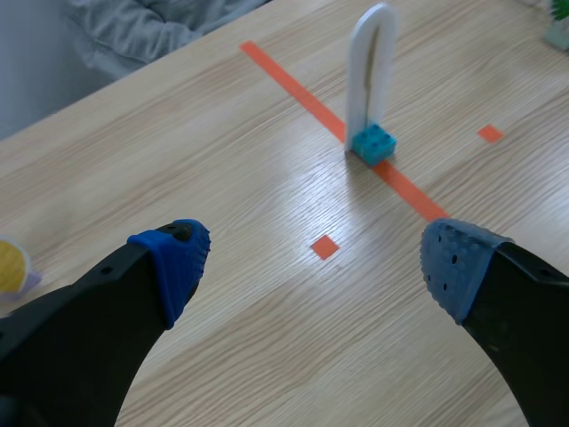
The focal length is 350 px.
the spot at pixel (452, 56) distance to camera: 43.0 centimetres.
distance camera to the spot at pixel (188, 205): 37.2 centimetres.
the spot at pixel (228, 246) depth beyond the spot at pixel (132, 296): 25.4 centimetres.
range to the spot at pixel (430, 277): 12.0 centimetres.
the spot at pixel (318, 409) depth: 26.2 centimetres.
